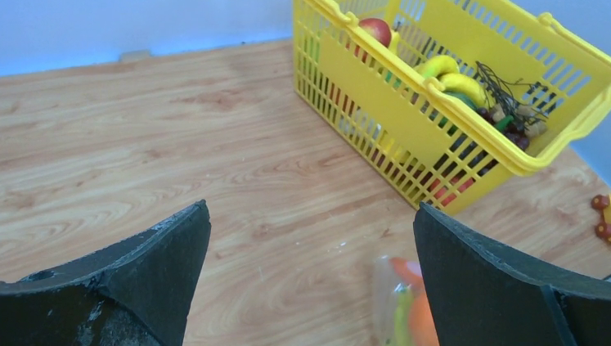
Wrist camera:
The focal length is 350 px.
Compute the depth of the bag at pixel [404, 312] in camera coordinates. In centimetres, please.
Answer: About 49.6 cm from the camera.
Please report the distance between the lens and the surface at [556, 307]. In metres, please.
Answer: About 0.063 m.
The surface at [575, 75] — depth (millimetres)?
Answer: Somewhere near 543 mm.
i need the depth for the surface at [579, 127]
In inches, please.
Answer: About 15.9 in.
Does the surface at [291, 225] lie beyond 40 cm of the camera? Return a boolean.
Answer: True
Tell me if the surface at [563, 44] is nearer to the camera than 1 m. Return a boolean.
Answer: True
